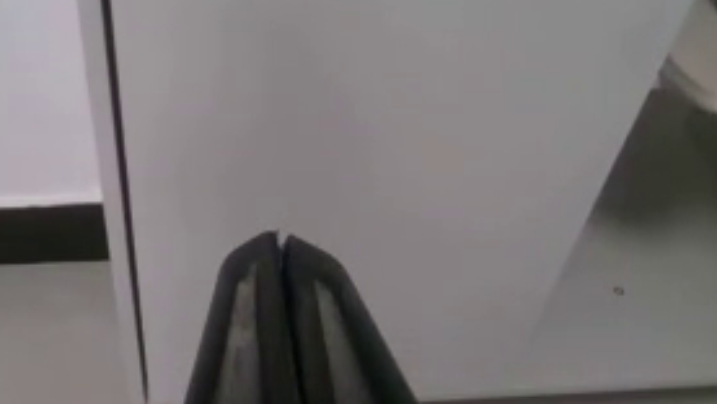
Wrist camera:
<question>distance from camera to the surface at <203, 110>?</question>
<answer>33.0 cm</answer>
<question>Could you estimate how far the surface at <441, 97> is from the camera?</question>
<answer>35.1 cm</answer>
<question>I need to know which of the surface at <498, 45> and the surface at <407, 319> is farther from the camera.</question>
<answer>The surface at <407, 319></answer>
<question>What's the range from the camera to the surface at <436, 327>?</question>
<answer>46.0 cm</answer>
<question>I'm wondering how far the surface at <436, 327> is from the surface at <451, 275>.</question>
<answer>4.3 cm</answer>
